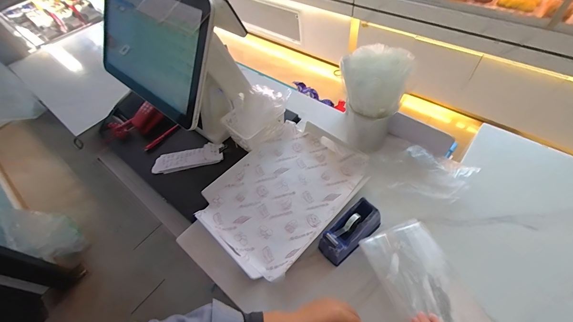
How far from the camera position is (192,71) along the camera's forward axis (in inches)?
19.39

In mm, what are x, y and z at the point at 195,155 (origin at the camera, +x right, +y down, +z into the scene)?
(-250, -14, 728)

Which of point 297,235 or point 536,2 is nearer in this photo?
point 297,235

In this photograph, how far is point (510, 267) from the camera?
0.525 m

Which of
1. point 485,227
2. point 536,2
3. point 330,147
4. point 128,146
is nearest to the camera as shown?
point 485,227

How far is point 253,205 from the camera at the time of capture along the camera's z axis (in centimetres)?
64.2

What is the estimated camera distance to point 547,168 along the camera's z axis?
2.084 feet

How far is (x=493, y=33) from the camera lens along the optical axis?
4.781 ft

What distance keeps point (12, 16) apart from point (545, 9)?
2.847m

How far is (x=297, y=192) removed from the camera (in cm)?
65.3

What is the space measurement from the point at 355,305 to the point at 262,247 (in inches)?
8.48

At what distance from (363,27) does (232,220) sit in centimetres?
177.9

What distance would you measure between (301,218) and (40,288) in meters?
1.614

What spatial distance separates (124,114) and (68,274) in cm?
114.6

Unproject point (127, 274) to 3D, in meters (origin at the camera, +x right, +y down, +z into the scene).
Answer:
(-0.875, 0.623, 1.467)

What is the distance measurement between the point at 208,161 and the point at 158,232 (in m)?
1.096

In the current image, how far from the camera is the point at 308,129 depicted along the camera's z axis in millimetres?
748

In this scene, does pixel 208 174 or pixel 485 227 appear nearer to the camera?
pixel 485 227

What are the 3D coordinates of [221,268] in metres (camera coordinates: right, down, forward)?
(-0.136, 0.227, 0.562)

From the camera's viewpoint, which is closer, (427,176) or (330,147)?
(427,176)

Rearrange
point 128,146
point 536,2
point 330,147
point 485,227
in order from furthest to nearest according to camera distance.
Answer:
point 536,2 > point 128,146 > point 330,147 > point 485,227

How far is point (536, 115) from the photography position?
1.644 m

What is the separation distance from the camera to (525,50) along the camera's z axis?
4.686 feet
